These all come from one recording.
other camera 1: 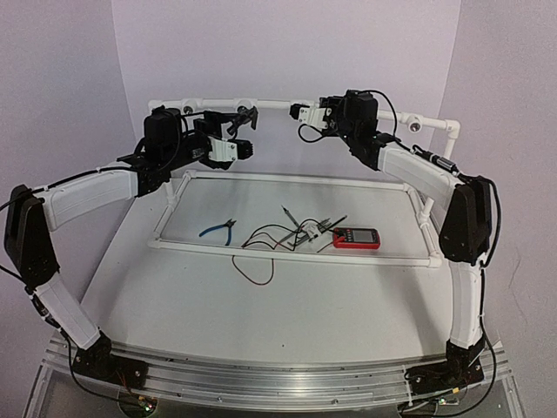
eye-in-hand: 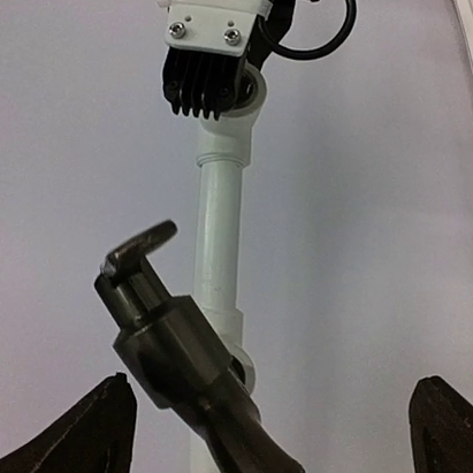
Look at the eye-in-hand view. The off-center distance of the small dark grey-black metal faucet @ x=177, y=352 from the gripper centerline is 1.1 inches to the left.
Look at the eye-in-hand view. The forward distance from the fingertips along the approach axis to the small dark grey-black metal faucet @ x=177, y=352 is 0.5 inches.
